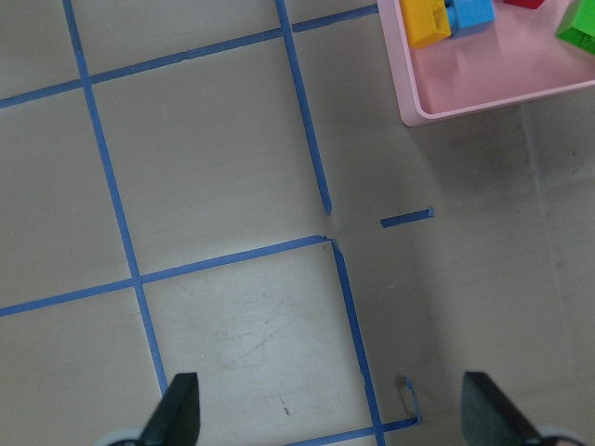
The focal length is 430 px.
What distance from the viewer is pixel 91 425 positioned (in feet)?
1.723

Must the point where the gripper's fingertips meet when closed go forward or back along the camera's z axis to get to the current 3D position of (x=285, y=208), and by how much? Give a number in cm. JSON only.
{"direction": "forward", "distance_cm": 34.3}

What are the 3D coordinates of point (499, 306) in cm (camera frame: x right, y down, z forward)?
(23.2, 9.5, 50.1)

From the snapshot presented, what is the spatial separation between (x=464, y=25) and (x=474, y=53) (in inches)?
1.82

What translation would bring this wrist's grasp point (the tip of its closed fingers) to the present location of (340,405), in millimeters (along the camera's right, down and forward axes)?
(36, 159, 355)

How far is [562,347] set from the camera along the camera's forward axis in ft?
1.647

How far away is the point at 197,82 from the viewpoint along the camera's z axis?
0.497m

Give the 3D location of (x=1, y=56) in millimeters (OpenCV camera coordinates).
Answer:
(-350, -198, 502)

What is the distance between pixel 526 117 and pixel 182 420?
0.498 meters

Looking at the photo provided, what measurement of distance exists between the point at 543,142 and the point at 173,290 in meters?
0.461

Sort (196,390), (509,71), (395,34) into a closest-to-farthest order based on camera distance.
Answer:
(196,390) < (395,34) < (509,71)

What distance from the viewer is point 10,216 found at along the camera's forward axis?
514 millimetres

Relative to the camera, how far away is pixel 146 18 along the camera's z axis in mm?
495

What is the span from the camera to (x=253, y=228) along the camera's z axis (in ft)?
1.658

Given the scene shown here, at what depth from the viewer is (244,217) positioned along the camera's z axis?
50.5cm

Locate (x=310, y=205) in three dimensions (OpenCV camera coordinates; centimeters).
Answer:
(1.3, -2.2, 50.2)

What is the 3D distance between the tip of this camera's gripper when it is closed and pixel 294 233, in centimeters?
34.8

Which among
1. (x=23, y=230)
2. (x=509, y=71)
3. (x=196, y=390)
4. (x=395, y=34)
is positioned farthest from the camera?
(x=23, y=230)

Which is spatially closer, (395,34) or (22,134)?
(395,34)

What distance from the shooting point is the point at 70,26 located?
0.498 metres

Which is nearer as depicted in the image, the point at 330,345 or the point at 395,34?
the point at 395,34

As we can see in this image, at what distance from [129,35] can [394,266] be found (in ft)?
1.333

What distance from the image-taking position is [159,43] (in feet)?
1.628

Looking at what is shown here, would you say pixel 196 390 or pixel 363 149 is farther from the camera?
pixel 363 149

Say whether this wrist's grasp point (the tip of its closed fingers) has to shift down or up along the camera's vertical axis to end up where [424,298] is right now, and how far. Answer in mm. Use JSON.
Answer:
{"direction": "down", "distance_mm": 29}

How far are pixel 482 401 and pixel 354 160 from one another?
0.390 meters

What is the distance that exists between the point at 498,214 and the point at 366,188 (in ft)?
0.506
